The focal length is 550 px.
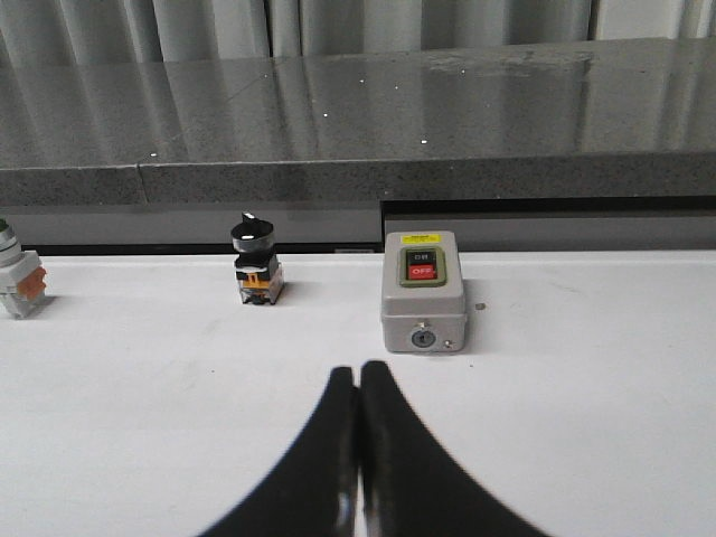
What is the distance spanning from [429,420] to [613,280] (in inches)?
8.81

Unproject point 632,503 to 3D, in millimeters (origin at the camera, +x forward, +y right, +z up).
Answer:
(279, 140, -125)

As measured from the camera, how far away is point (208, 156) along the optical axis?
0.521 m

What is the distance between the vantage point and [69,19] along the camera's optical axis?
1083 millimetres

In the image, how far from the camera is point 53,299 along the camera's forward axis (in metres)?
0.495

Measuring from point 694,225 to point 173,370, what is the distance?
44.9 centimetres

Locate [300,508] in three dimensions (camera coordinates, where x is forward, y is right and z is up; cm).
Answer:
(6.5, -0.6, -3.0)

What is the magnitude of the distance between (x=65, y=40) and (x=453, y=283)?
1.139 meters

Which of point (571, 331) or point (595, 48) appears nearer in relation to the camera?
point (571, 331)

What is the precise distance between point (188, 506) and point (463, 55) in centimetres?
82.3

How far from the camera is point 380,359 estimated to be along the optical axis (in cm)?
39.2

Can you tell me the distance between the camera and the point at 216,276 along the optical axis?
20.14 inches

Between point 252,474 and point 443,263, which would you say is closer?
point 252,474

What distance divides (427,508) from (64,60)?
4.372ft

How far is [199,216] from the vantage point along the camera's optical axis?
0.536 metres

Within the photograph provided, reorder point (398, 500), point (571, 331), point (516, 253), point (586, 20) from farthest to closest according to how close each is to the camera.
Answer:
point (586, 20)
point (516, 253)
point (571, 331)
point (398, 500)

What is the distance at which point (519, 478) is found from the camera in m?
0.297

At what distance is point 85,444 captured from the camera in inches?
13.33

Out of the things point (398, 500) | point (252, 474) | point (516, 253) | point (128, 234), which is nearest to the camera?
point (398, 500)

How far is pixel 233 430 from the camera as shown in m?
0.343

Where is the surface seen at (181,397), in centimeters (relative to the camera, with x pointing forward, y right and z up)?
(37.1, -11.6, -9.5)

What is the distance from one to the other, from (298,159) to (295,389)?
0.218m

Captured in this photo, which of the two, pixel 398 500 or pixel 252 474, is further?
pixel 252 474
